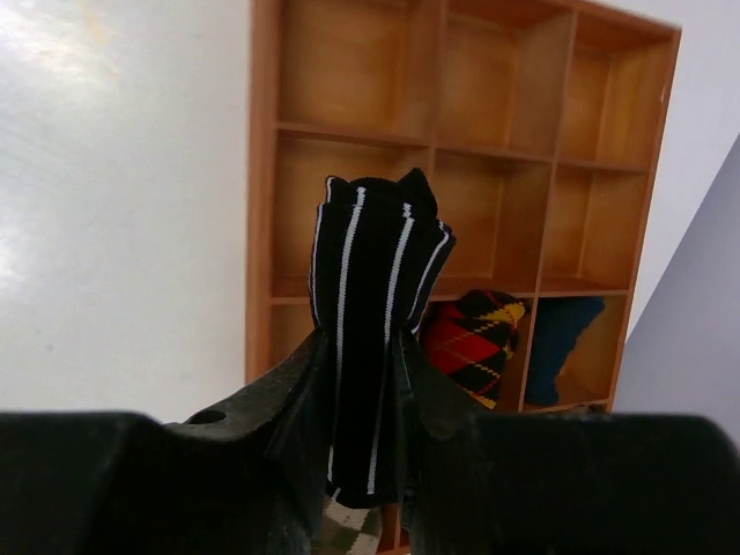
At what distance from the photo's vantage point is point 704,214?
1.410ft

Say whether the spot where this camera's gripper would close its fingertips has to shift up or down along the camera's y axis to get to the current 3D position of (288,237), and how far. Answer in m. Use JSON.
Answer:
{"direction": "up", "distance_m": 0.040}

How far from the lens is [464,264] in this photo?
0.314 meters

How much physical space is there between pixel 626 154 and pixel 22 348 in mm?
387

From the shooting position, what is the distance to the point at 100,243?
0.759 feet

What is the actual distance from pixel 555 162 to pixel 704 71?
0.216 metres

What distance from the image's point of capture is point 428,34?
240 mm

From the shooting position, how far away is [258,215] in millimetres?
218

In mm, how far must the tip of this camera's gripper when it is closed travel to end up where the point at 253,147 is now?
129

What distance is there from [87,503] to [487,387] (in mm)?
253

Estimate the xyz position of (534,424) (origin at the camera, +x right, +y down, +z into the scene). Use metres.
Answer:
(0.012, 0.011, 0.034)

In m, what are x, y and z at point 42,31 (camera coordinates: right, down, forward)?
(-0.153, -0.111, 0.205)

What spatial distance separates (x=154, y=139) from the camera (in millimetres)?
231

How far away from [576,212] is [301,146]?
214 millimetres

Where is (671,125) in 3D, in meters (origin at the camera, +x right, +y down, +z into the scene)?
(0.239, -0.123, 0.369)

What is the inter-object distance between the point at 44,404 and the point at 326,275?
209 millimetres

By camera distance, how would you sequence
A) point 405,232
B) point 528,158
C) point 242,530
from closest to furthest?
point 242,530, point 405,232, point 528,158

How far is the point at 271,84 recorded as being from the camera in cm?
20.6

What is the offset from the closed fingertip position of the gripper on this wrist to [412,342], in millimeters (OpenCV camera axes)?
(14, 0, -27)

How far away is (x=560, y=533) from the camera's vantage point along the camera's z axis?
1.16 inches

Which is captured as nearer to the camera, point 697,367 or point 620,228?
point 620,228

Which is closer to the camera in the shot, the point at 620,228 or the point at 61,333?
the point at 61,333

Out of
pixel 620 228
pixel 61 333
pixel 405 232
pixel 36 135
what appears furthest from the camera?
pixel 620 228

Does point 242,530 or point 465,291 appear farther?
point 465,291

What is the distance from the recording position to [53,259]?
225 mm

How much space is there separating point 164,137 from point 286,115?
0.064 m

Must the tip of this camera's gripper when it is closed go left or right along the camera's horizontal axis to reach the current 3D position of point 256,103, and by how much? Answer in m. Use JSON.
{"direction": "left", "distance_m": 0.055}
